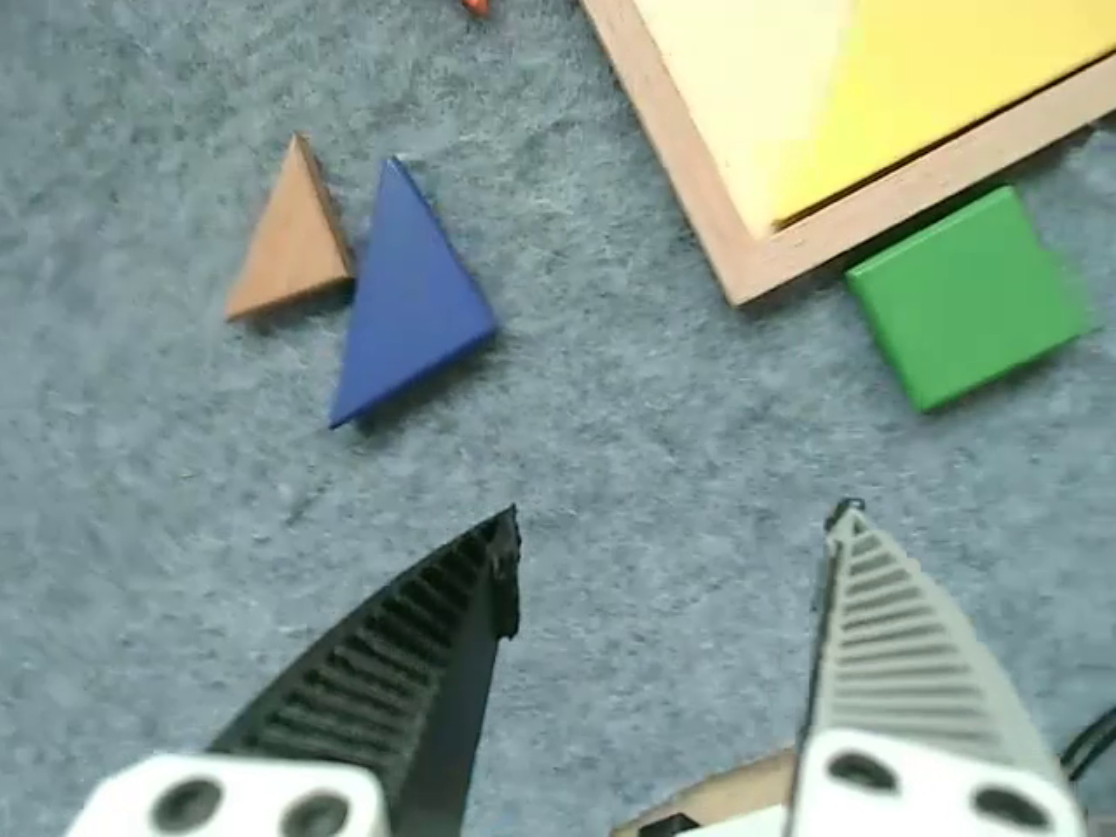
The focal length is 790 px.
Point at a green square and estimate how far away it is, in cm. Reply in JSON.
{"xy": [966, 300], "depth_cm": 16.5}
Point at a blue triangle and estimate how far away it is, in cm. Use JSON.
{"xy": [421, 313], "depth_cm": 18.3}
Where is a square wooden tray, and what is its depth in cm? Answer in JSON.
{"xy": [754, 265], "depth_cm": 17.1}
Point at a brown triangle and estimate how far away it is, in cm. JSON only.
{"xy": [297, 257], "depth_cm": 18.5}
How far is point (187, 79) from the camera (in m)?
0.19
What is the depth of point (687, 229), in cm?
18.0
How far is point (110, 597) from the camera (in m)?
0.22
